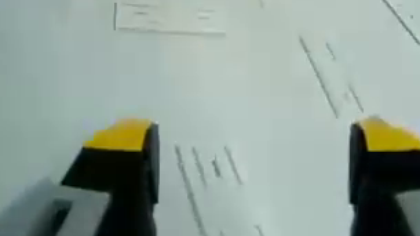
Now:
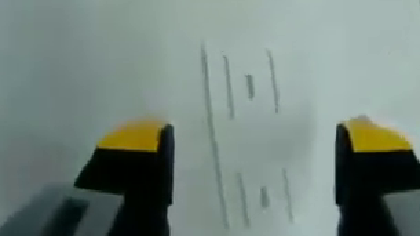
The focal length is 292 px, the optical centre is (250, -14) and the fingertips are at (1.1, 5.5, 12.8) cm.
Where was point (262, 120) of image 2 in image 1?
[231, 191]
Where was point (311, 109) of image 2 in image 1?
[266, 182]
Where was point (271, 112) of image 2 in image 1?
[236, 185]
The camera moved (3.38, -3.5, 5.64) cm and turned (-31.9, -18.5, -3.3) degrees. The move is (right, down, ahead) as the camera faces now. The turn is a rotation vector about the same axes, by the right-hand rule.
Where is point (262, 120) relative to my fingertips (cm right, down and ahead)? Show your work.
In image 1: (231, 191)
Lens distortion: too large to triangulate
Estimated depth ≈ 13.4 cm
Right of the camera ≈ 0.6 cm
Down from the camera ≈ 6.6 cm
From the fingertips = (right, down, depth) - fingertips = (0.6, 6.6, 13.4) - (1.1, 5.5, 12.8) = (-0.5, 1.1, 0.6) cm
If I closed now, would that point be between the fingertips? maybe
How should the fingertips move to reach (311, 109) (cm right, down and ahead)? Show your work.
In image 1: (266, 182)
Lens distortion: too large to triangulate
Estimated depth ≈ 13.9 cm
Right of the camera ≈ 3.2 cm
Down from the camera ≈ 6.4 cm
From the fingertips = (right, down, depth) - fingertips = (3.2, 6.4, 13.9) - (1.1, 5.5, 12.8) = (2.1, 0.9, 1.1) cm
If I closed now, would that point be between the fingertips? maybe
